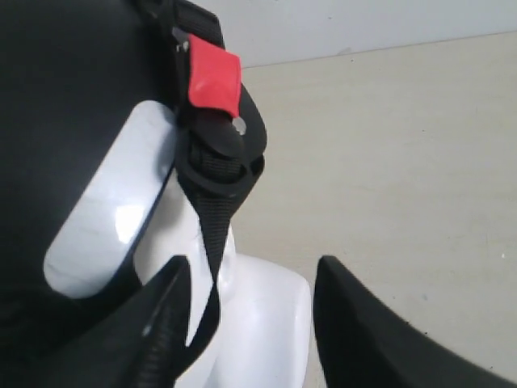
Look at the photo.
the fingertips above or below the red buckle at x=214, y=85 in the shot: Below
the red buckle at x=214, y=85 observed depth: 15 centimeters
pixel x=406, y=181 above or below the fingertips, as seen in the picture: Above
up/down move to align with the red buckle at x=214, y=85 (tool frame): Up by 5 centimeters
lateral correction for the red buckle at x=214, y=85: Left
